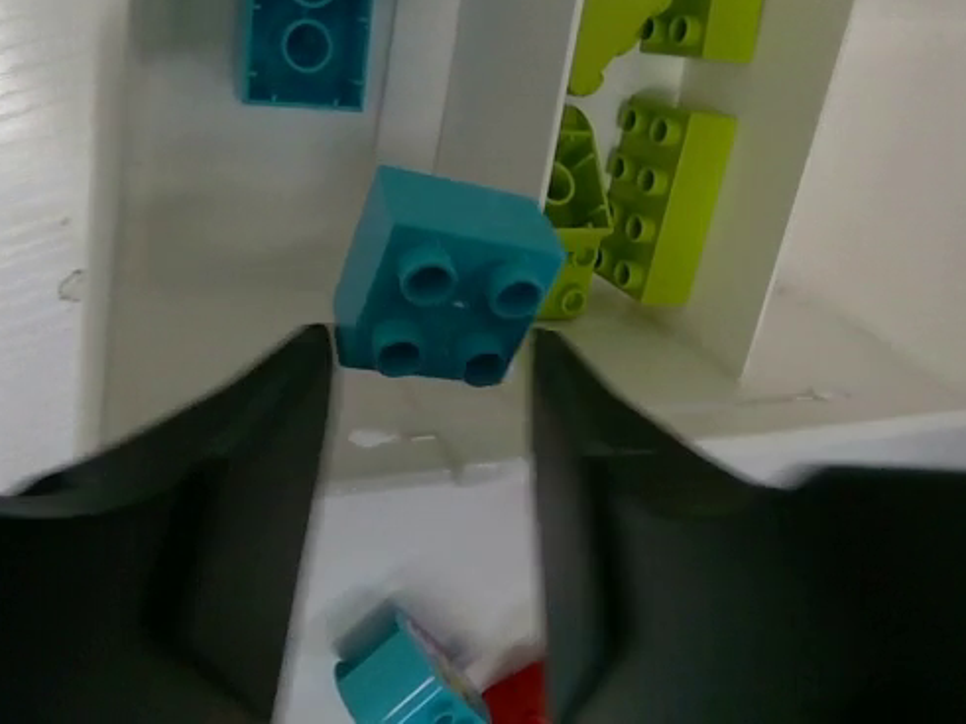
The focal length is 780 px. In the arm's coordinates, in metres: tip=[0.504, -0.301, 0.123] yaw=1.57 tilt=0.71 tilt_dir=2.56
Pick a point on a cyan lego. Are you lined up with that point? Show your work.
Cyan lego: pixel (453, 262)
Spot straight below the gripper: (419, 345)
Gap right in the picture ≈ -0.003 m
Gap up in the picture ≈ 0.023 m
Picture right, in the arm's axes = (cos(yaw), sin(yaw)) = (cos(1.57), sin(1.57)) = (0.001, 1.000)
Picture up, in the arm's axes = (-sin(yaw), cos(yaw)) = (-1.000, 0.001)
Move = gap right × picture right + gap up × picture up = -0.003 × (0.001, 1.000) + 0.023 × (-1.000, 0.001) = (-0.023, -0.003) m
Target = tip + move = (0.504, -0.301) + (-0.023, -0.003) = (0.481, -0.304) m
Length of the move = √((-0.023)² + (-0.003)²) = 0.023 m
Lined up (within 0.02 m)? 0.023 ≥ 0.02, so no
